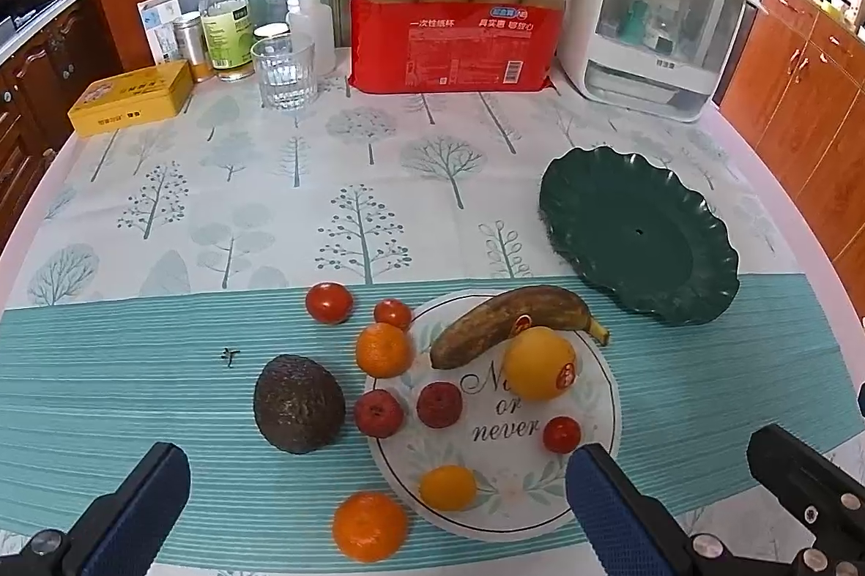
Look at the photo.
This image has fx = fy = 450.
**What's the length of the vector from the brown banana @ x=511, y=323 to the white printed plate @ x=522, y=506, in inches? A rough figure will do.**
roughly 5 in

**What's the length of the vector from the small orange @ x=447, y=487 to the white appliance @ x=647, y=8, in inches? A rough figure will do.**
roughly 26 in

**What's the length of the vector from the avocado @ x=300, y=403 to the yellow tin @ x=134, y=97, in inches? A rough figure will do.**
roughly 21 in

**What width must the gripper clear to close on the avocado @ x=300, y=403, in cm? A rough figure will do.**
roughly 6 cm

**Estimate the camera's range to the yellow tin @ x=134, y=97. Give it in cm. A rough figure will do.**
roughly 51 cm

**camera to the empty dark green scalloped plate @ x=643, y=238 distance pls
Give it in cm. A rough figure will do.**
roughly 41 cm

